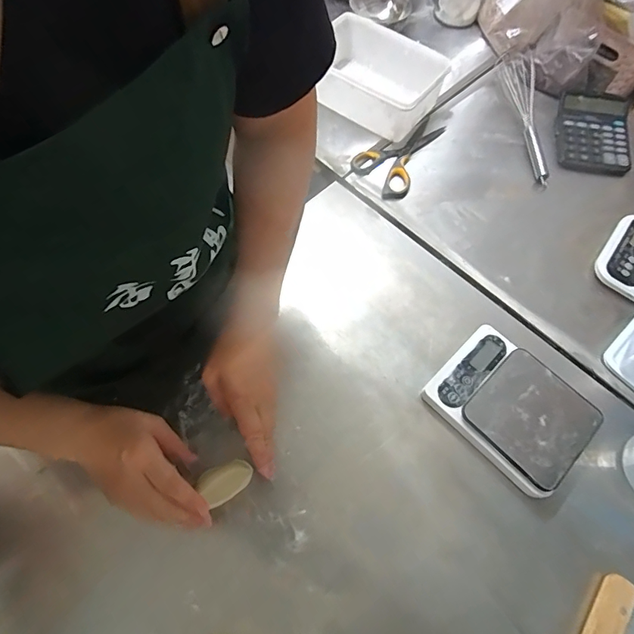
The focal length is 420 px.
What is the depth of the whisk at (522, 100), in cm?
74.5
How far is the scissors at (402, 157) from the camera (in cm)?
70.0
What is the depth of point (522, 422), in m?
0.492
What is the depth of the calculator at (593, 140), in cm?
73.7
